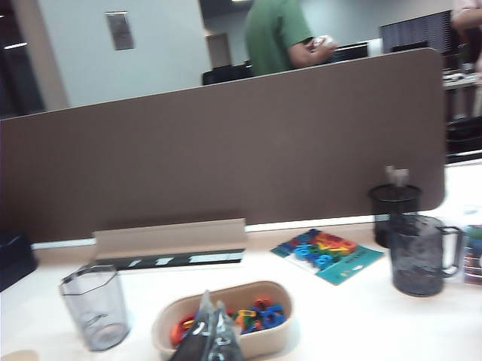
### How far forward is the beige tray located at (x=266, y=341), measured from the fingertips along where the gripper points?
7.7in forward.

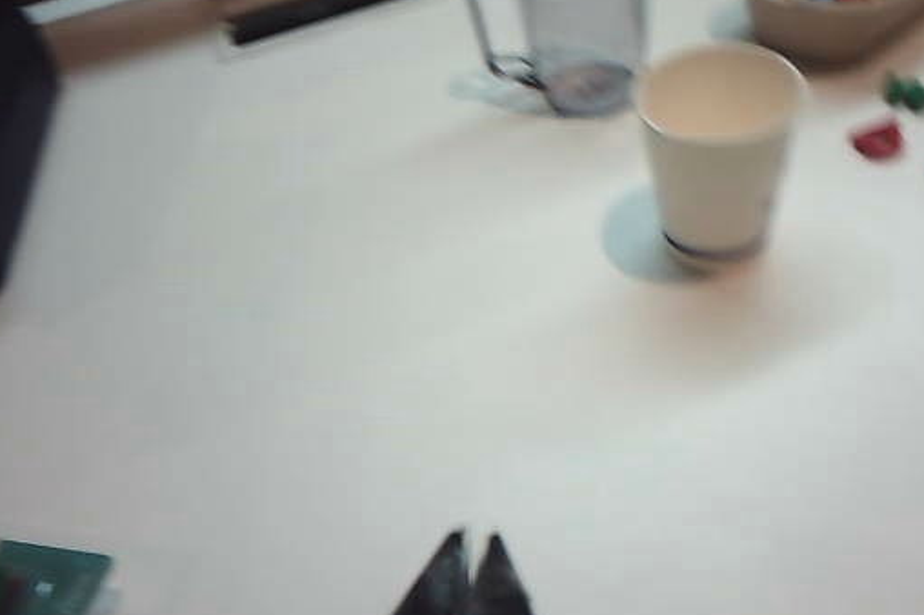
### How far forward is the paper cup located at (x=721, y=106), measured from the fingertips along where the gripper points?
12.4in forward.

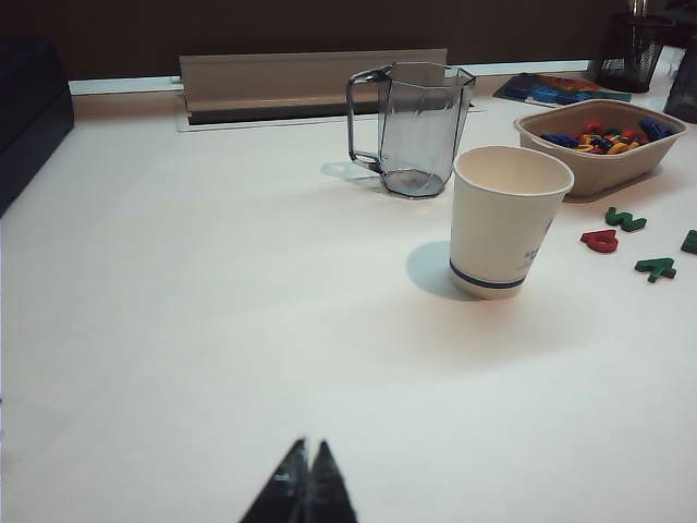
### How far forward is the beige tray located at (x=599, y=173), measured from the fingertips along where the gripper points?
14.4in forward.

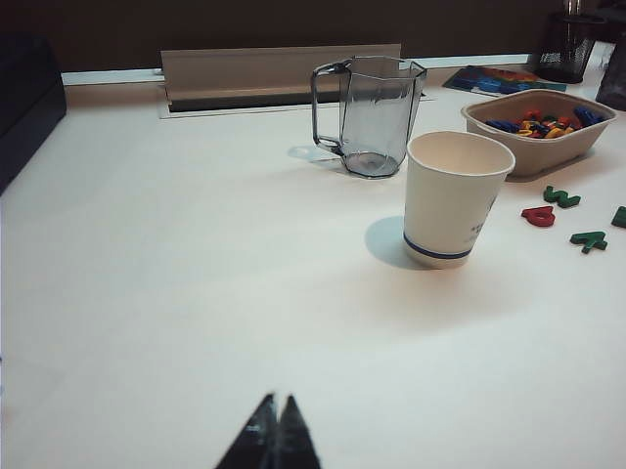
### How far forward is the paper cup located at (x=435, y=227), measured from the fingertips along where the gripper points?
8.4in forward.

